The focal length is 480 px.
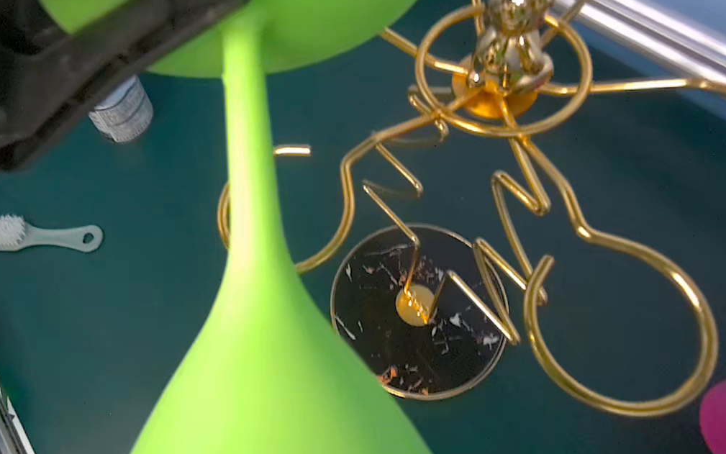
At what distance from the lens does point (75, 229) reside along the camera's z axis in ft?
1.663

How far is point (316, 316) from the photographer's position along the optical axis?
8.0cm

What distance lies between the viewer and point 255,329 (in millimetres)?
73

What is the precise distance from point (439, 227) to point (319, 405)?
1.462 ft

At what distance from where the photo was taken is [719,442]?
430 millimetres

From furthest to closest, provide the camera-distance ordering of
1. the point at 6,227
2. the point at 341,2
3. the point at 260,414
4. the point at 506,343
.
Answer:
the point at 6,227 → the point at 506,343 → the point at 341,2 → the point at 260,414

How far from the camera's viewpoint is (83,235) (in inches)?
19.84

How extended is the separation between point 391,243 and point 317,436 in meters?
0.417

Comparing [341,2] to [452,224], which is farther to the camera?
[452,224]

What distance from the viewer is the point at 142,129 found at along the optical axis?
22.25 inches

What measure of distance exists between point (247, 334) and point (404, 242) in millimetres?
415

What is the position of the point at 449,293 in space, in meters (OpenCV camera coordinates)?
(0.073, 0.057, 0.462)

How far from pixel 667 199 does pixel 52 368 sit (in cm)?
62.2

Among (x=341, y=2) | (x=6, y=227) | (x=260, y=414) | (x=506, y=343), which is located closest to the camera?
(x=260, y=414)

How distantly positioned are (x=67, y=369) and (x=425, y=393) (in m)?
0.349

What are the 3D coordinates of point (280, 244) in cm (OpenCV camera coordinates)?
(-1.4, 0.3, 8.0)

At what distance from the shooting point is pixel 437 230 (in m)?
0.493

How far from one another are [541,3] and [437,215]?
336mm

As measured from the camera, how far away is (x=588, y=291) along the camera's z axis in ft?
1.588

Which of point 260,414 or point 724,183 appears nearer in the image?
point 260,414

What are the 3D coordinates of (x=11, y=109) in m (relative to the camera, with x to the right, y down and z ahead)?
(-0.073, -0.023, 0.089)

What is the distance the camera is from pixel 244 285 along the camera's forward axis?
0.075 metres

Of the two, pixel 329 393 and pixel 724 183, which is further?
pixel 724 183
